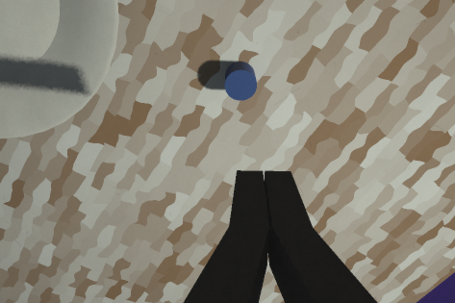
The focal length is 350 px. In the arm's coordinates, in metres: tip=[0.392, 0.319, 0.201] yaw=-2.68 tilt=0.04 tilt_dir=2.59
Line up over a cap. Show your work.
Cap: at (240, 81)
Spot straight below the gripper: (248, 87)
Gap right in the image ~ -0.005 m
Gap up in the image ~ 0.004 m
Image right, in the arm's axes = (cos(yaw), sin(yaw)) = (cos(-2.68), sin(-2.68)) = (-0.895, -0.445)
Image up, in the arm's axes = (-sin(yaw), cos(yaw)) = (0.445, -0.895)
Move = gap right * image right + gap up * image up = -0.005 * (-0.895, -0.445) + 0.004 * (0.445, -0.895) = (0.006, -0.001) m
Target = tip + move = (0.392, 0.319) + (0.006, -0.001) = (0.398, 0.318) m
Distance to move = sqrt(0.006**2 + (-0.001)**2) = 0.006 m
Lined up to begin with (within 0.02 m)? 0.006 < 0.02, so yes
